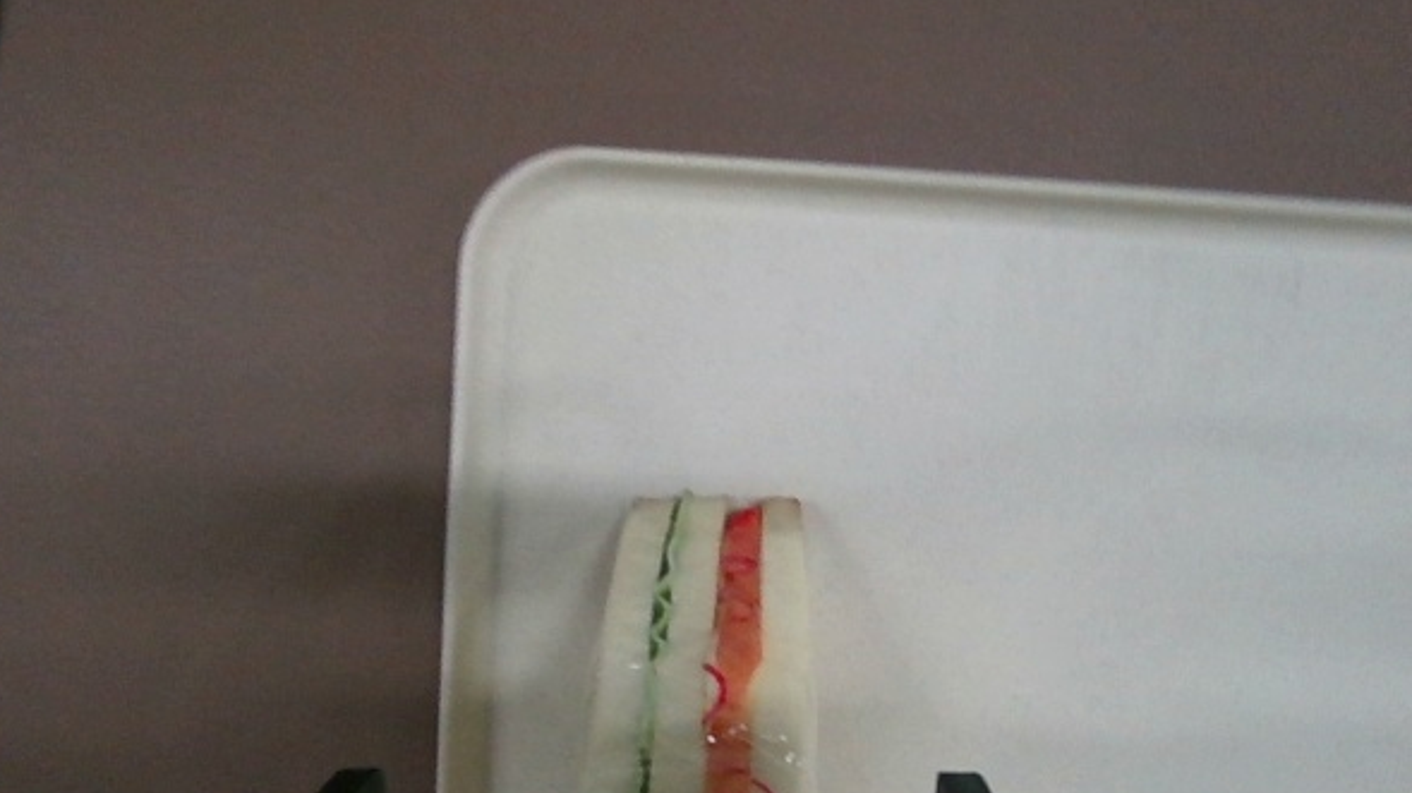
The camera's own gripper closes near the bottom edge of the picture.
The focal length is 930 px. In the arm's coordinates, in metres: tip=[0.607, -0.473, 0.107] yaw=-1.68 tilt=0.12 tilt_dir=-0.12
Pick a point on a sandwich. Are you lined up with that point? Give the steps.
Sandwich: at (698, 787)
Spot straight below the gripper: (673, 756)
Gap right in the image ≈ 0.005 m
Gap up in the image ≈ -0.006 m
Image right, in the arm's axes = (cos(yaw), sin(yaw)) = (cos(-1.68), sin(-1.68)) = (-0.109, -0.994)
Image up, in the arm's axes = (-sin(yaw), cos(yaw)) = (0.994, -0.109)
Move = gap right * image right + gap up * image up = 0.005 * (-0.109, -0.994) + (-0.006) * (0.994, -0.109) = (-0.007, -0.004) m
Goal = tip + move = (0.607, -0.473) + (-0.007, -0.004) = (0.600, -0.477) m
Distance to move = sqrt((-0.007)^2 + (-0.004)^2) = 0.008 m
Lined up (within 0.02 m)? 0.008 < 0.02, so yes
